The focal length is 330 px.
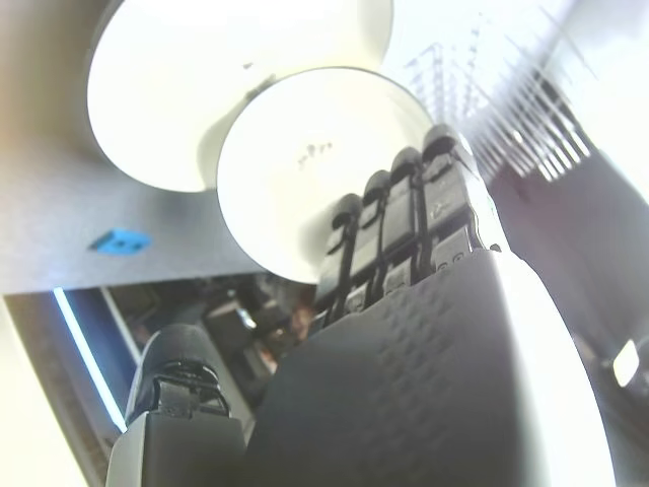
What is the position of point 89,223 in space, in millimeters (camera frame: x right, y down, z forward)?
(-204, -28, 262)

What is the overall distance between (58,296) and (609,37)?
0.86 m

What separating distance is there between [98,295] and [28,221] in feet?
1.42

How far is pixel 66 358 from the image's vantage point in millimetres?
481

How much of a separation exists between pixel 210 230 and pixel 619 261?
2.215ft

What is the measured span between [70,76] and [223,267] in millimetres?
393

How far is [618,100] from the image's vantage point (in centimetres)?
45.9

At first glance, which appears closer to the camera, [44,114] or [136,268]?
[44,114]

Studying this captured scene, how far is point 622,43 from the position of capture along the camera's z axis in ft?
1.29

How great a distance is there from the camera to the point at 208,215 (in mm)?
359

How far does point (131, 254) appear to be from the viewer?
1.115ft

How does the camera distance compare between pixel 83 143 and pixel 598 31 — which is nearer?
pixel 83 143

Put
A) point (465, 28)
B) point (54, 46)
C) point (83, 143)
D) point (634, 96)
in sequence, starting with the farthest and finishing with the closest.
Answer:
1. point (634, 96)
2. point (465, 28)
3. point (83, 143)
4. point (54, 46)

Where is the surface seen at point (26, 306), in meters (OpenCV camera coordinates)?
(-0.468, 0.070, 0.478)

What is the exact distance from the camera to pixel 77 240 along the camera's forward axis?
27.1 centimetres

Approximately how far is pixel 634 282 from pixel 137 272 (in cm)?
76.5

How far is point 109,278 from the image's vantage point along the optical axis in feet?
1.17

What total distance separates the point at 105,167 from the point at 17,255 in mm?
104

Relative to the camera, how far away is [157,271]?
0.41 metres

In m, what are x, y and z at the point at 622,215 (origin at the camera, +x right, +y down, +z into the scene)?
(0.480, -0.076, 0.576)

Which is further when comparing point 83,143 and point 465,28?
point 465,28

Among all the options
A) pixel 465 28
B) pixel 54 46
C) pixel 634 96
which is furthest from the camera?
pixel 634 96

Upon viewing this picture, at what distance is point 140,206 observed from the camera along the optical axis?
28.0cm
